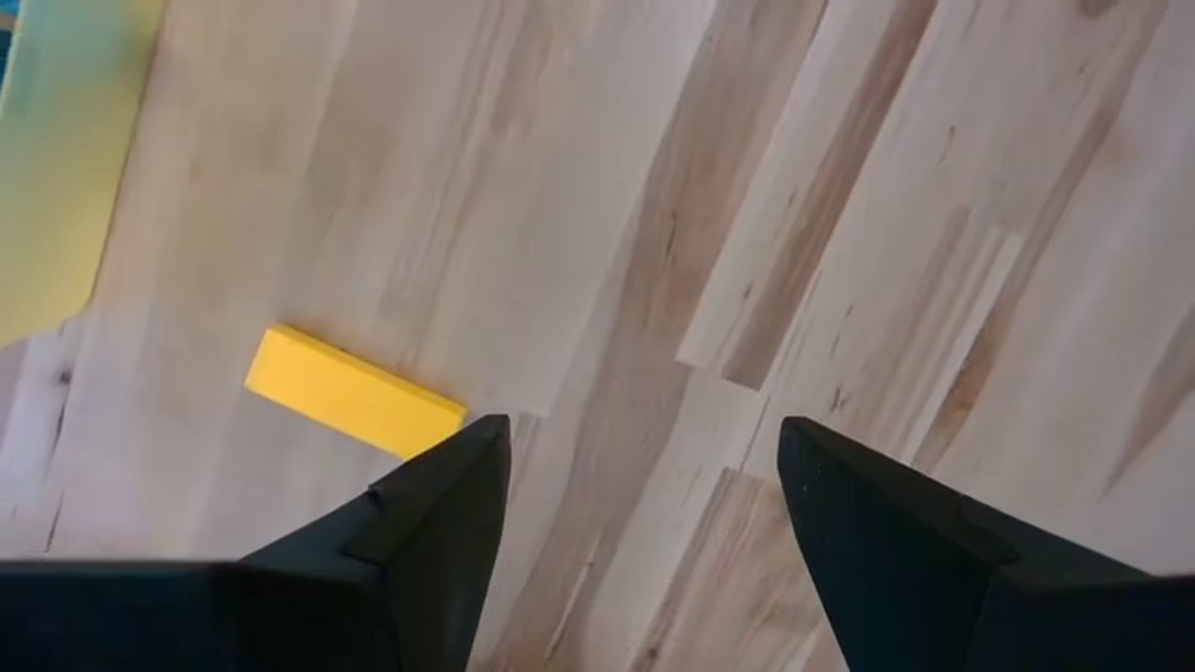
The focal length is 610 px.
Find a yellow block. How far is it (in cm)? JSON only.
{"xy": [309, 376], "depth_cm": 25.6}
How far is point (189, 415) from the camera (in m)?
0.27
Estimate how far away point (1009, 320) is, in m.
0.28
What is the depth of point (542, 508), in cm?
28.7
